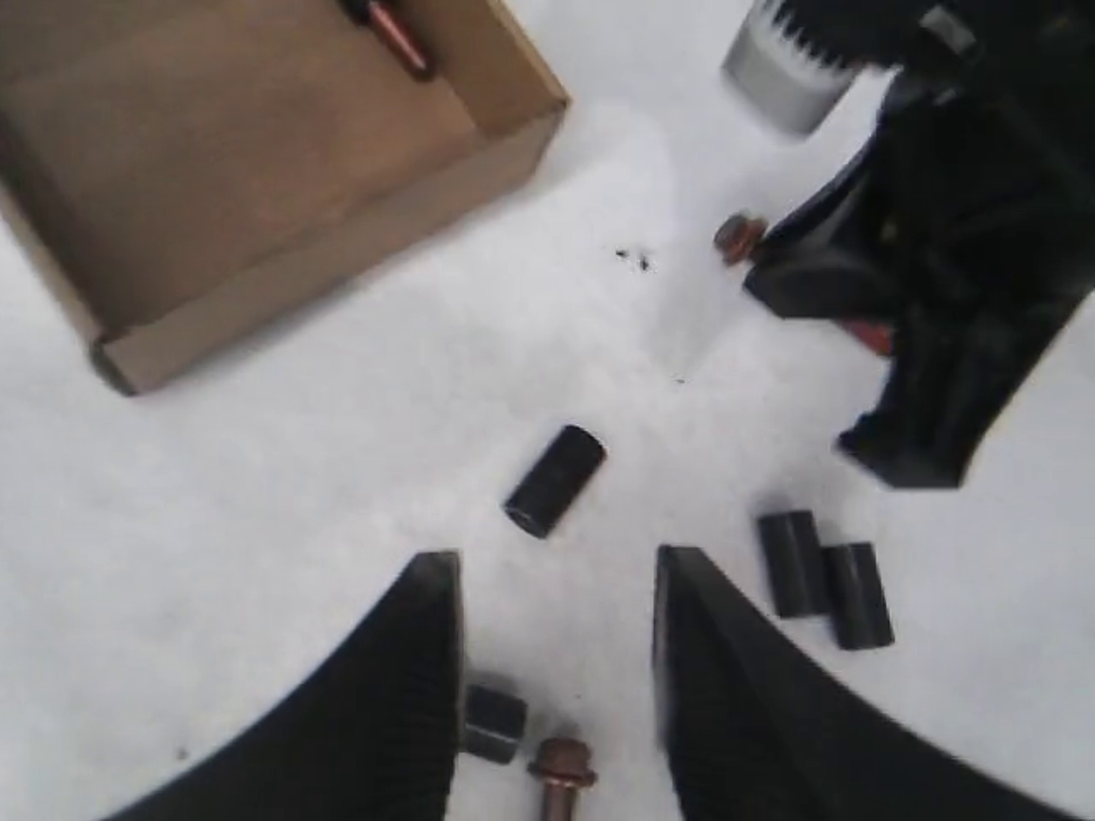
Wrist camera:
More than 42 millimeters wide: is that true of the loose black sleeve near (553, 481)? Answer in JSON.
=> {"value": false}
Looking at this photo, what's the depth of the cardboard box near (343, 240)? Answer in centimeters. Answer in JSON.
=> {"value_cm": 24.2}
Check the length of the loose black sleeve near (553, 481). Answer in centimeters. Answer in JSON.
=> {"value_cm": 3.7}
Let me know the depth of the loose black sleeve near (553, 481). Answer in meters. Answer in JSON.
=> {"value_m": 0.266}
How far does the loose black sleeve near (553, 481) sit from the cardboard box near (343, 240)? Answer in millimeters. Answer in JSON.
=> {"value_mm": 97}
